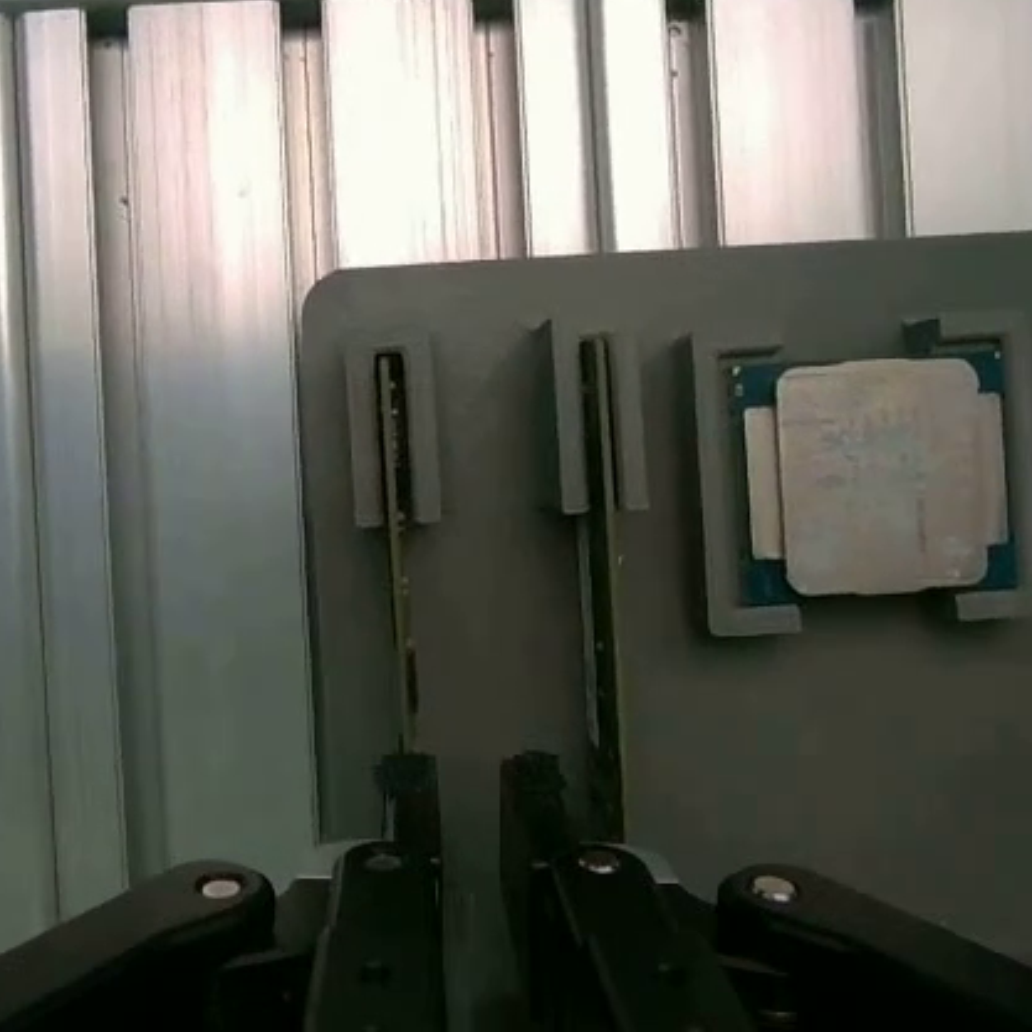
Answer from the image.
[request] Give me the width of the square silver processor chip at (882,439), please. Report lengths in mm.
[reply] Maybe 40 mm.
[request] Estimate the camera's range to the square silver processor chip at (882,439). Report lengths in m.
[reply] Roughly 0.180 m.
